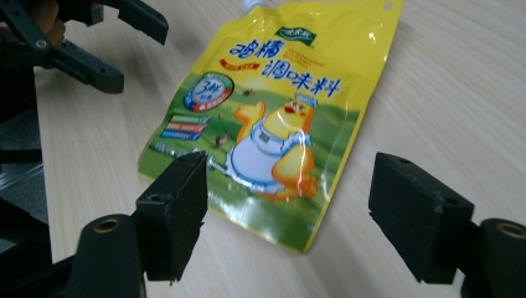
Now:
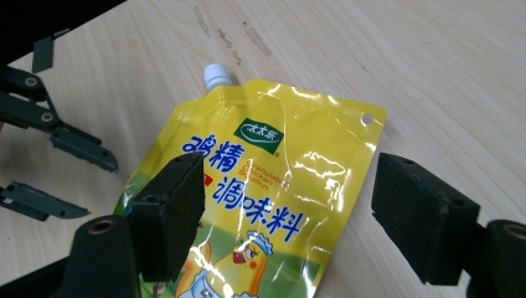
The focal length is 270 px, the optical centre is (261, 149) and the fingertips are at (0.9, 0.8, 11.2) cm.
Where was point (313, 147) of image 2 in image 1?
[342, 37]
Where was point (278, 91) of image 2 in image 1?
[308, 6]
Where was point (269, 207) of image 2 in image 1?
[311, 79]
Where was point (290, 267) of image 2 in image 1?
[335, 114]
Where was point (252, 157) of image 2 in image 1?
[292, 46]
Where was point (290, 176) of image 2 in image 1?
[325, 59]
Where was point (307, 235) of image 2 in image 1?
[345, 93]
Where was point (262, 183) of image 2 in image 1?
[302, 63]
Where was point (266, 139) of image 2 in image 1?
[302, 36]
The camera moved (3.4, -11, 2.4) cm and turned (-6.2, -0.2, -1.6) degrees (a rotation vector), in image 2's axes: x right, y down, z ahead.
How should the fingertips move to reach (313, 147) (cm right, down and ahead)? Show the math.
Same point in image 1: (342, 37)
Lens distortion: small
Corrected for the turn = (342, 37) rotated by (6.2, 0.2, 1.6) degrees = (351, 3)
Parallax in y = 3 - 147 = -144 px
Pixels from centre = 3 - 149 = -146 px
Depth = (focal length * move down - pixels from centre * move ahead) / parallax = (270 * (-11) - (-146) * 2.4) / (-144) = (-2970 - (-350.4)) / (-144) = -2619.6 / (-144) = 18.2 cm
Right of the camera = (x - centre x) * depth / focal length = (313 - 261) * 18.2 / 270 = 3.5 cm
Down from the camera = (y - centre y) * depth / focal length = (147 - 149) * 18.2 / 270 = -0.1 cm
From the fingertips = (right, down, depth) - fingertips = (3.5, -0.1, 18.2) - (0.9, 0.8, 11.2) = (2.6, -0.9, 7.0) cm
Between the fingers? no
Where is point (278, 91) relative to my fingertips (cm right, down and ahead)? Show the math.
Same point in image 1: (308, 6)
Lens distortion: small
Corrected for the turn = (308, 6) rotated by (6.2, 0.2, 1.6) degrees = (317, -32)
Parallax in y = -32 - 91 = -123 px
Pixels from centre = -32 - 149 = -181 px
Depth = (focal length * move down - pixels from centre * move ahead) / parallax = (270 * (-11) - (-181) * 2.4) / (-123) = (-2970 - (-434.4)) / (-123) = -2535.6 / (-123) = 20.6 cm
Right of the camera = (x - centre x) * depth / focal length = (278 - 261) * 20.6 / 270 = 1.3 cm
Down from the camera = (y - centre y) * depth / focal length = (91 - 149) * 20.6 / 270 = -4.4 cm
From the fingertips = (right, down, depth) - fingertips = (1.3, -4.4, 20.6) - (0.9, 0.8, 11.2) = (0.4, -5.2, 9.4) cm
Between the fingers? no
